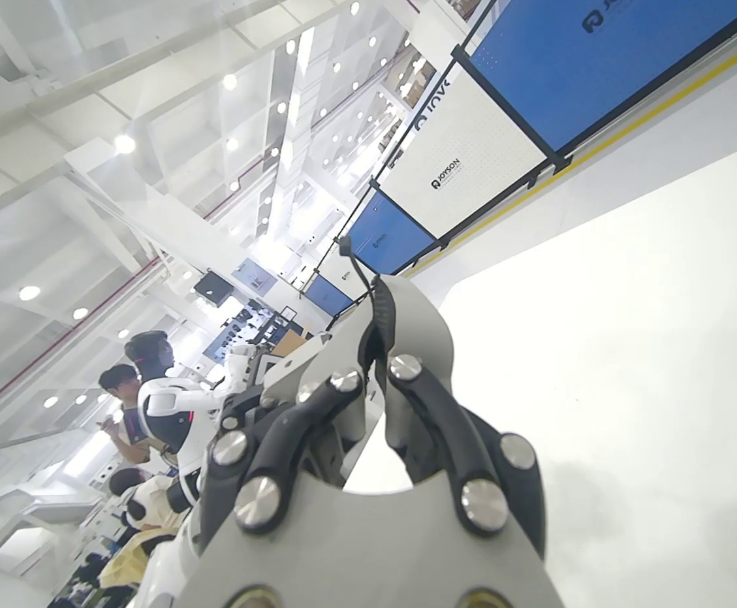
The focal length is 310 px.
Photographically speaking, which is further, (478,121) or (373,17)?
(373,17)

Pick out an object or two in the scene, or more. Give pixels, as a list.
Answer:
- zip tie [352, 263]

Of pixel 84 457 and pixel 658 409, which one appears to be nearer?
pixel 658 409

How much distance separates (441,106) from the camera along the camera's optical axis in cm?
220.2

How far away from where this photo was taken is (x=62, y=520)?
564.5 cm

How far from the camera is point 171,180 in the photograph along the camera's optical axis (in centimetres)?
619.3

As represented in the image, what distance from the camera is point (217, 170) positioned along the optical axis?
6912 mm

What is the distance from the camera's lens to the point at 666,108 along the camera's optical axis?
1507 mm

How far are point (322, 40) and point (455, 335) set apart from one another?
861.4 cm

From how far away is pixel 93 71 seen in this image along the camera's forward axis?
473.6 cm

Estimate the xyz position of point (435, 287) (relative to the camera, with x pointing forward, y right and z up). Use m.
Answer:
(2.675, 0.646, 0.159)

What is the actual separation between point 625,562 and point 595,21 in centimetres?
240.8

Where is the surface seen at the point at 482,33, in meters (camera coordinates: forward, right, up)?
(1.831, 0.739, 1.731)

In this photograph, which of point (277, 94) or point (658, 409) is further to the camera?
point (277, 94)

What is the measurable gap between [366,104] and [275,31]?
2587 millimetres

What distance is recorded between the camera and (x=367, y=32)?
7309 mm

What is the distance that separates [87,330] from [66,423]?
2.291 metres

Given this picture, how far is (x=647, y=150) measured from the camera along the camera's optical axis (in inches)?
56.48
